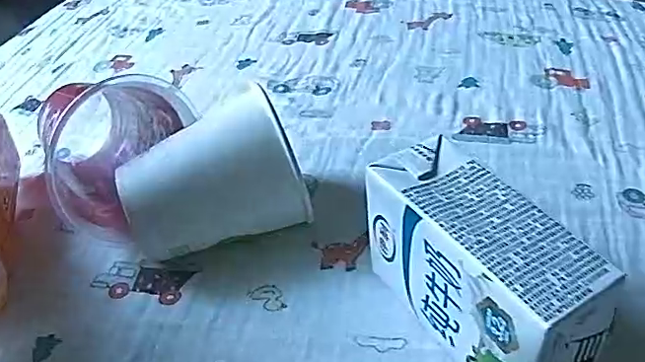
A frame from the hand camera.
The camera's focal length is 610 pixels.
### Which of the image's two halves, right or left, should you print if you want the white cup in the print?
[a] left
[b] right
a

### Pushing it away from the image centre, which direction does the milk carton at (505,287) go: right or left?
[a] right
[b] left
a

